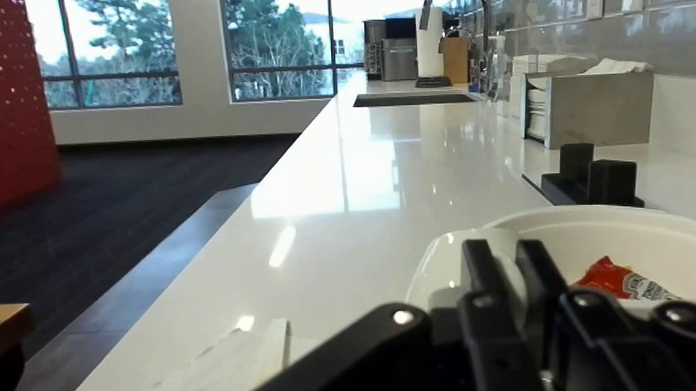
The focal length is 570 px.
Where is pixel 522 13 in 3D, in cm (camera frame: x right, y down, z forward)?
(47.5, -49.8, 151.7)

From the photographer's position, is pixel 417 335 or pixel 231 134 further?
pixel 231 134

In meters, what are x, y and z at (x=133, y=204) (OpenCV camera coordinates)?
(-1.226, 0.056, 3.413)

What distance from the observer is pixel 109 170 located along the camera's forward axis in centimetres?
435.9

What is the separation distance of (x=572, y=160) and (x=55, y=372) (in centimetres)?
165.1

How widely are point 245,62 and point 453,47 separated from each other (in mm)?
3154

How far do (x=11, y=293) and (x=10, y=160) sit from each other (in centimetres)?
162.0

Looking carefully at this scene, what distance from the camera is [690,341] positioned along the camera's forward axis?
0.350 ft

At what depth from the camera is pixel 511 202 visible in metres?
0.56

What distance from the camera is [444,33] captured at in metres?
1.89

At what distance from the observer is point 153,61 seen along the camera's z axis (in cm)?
486.2

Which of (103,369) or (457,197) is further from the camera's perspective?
(457,197)

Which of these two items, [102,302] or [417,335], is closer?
[417,335]

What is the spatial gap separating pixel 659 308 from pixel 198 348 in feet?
0.86

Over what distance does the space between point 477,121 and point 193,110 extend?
4.15 meters

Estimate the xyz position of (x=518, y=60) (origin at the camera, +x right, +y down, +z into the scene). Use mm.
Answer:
(354, -280, 1148)

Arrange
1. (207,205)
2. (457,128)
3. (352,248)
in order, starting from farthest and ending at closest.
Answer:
(207,205) → (457,128) → (352,248)

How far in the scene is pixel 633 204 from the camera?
1.543ft

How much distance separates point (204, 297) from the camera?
1.286ft

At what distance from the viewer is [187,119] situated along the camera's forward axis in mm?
4960

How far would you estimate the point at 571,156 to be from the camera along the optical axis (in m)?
0.56

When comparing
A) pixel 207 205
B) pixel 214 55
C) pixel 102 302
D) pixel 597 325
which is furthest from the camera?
pixel 214 55

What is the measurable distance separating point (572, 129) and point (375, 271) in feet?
1.68
